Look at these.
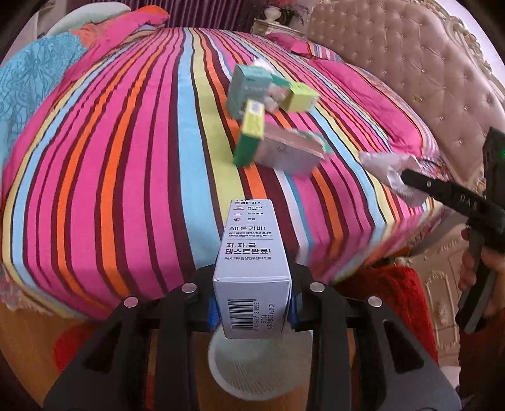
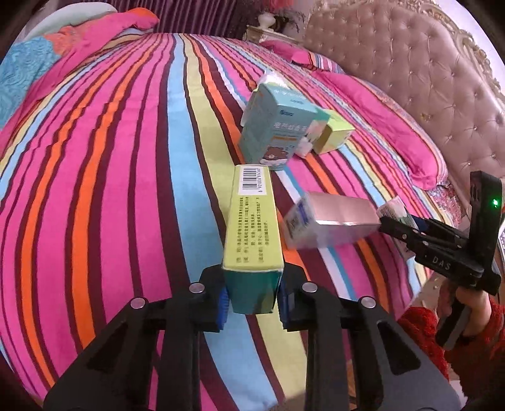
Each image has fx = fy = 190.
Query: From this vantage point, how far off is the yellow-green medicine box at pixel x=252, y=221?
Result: 3.6 inches
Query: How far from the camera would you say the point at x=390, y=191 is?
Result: 11.7 inches
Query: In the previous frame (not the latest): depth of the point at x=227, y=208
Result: 8.0 inches
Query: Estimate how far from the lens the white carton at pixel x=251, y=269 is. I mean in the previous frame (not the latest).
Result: 2.8 inches
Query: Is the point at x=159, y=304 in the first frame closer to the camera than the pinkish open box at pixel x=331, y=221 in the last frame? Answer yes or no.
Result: yes
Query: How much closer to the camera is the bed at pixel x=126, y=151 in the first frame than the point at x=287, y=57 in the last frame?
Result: 23.4 inches
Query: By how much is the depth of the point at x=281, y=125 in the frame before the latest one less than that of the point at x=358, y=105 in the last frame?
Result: 11.1 inches
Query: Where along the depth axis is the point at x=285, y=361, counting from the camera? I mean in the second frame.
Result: 4.3 inches
